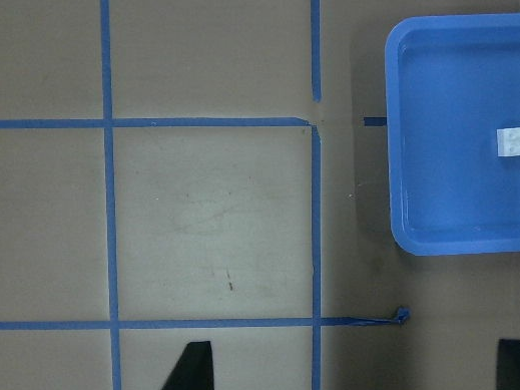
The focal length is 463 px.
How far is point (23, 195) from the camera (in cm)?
53.9
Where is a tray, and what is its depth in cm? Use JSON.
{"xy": [449, 136], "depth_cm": 54.7}
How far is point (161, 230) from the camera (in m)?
0.547
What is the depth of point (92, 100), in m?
0.535
